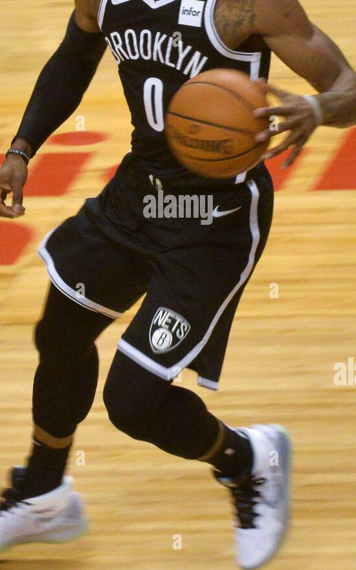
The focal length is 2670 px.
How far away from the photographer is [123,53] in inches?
265

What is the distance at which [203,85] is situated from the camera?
6250 mm

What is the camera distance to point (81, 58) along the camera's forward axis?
7.28 meters

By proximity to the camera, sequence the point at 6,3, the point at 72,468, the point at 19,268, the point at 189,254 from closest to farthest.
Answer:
the point at 189,254, the point at 72,468, the point at 19,268, the point at 6,3

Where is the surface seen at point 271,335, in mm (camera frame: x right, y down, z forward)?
(342, 183, 9739)

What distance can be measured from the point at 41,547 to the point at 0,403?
1445mm

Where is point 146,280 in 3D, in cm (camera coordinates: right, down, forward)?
(-8, -1, 695)

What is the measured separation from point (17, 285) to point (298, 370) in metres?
1.76

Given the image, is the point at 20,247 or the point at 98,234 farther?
the point at 20,247

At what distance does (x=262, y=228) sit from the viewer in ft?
22.7

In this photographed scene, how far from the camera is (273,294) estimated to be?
409 inches

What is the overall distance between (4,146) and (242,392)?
4.31 m

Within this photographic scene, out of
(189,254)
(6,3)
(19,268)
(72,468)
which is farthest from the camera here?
(6,3)

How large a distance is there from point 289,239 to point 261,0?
4935mm

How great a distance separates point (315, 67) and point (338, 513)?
1.75 meters

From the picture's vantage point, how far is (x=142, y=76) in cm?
671

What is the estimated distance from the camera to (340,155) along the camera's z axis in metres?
12.9

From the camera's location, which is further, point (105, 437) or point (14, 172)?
point (105, 437)

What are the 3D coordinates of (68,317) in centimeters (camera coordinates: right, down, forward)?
(-28, 9, 692)

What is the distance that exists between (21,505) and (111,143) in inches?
233

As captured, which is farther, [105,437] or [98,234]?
[105,437]

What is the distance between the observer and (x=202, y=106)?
246 inches

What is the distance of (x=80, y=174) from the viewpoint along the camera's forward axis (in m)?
12.5
